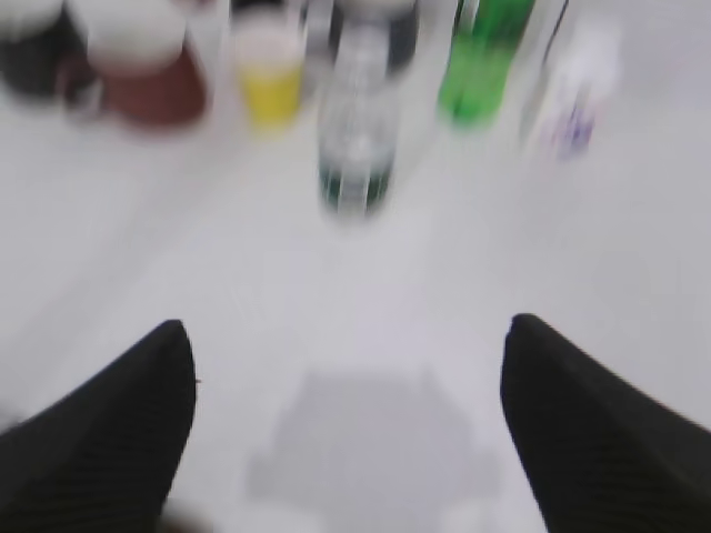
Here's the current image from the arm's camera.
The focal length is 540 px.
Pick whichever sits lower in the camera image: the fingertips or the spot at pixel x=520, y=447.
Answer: The spot at pixel x=520, y=447
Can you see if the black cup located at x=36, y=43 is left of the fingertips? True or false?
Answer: True
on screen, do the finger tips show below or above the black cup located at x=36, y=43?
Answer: Below
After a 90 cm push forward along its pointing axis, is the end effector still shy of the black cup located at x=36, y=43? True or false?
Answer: False
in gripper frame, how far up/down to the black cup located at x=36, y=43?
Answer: Up: 4.0 cm
